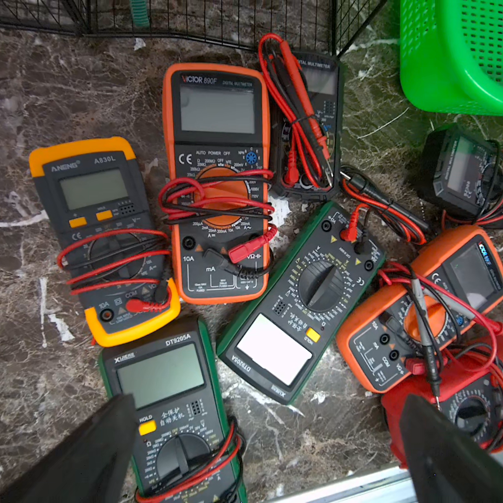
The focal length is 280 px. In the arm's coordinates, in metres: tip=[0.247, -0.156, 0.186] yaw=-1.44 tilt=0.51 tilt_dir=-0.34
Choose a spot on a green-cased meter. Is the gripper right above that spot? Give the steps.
Green-cased meter: at (188, 447)
Spot straight below the gripper: (221, 305)
Offset right in the image ≈ -0.031 m
Offset up in the image ≈ -0.105 m
Image right, in the arm's axes = (cos(yaw), sin(yaw)) = (cos(-1.44), sin(-1.44)) = (0.130, -0.991)
Image up, in the arm's axes = (-sin(yaw), cos(yaw)) = (0.991, 0.130)
Move = offset right · image right + offset up · image up = -0.031 · (0.130, -0.991) + (-0.105) · (0.991, 0.130) = (-0.108, 0.017) m
Target = tip + move = (0.247, -0.156) + (-0.108, 0.017) = (0.139, -0.139) m
Distance to move = √((-0.108)² + 0.017²) = 0.109 m
Lined up (within 0.02 m)? 0.109 ≥ 0.02, so no
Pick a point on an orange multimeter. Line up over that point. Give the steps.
Orange multimeter: at (213, 198)
Spot straight below the gripper: (221, 305)
Offset right in the image ≈ -0.010 m
Offset up in the image ≈ 0.084 m
Image right, in the arm's axes = (cos(yaw), sin(yaw)) = (cos(-1.44), sin(-1.44)) = (0.130, -0.991)
Image up, in the arm's axes = (-sin(yaw), cos(yaw)) = (0.991, 0.130)
Move = offset right · image right + offset up · image up = -0.010 · (0.130, -0.991) + 0.084 · (0.991, 0.130) = (0.082, 0.021) m
Target = tip + move = (0.247, -0.156) + (0.082, 0.021) = (0.329, -0.135) m
Distance to move = √(0.082² + 0.021²) = 0.085 m
Lined up before moving (within 0.02 m)? 0.085 ≥ 0.02, so no
